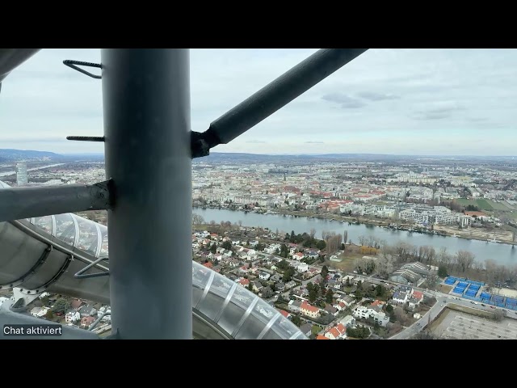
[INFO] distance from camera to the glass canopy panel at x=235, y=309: 497 cm
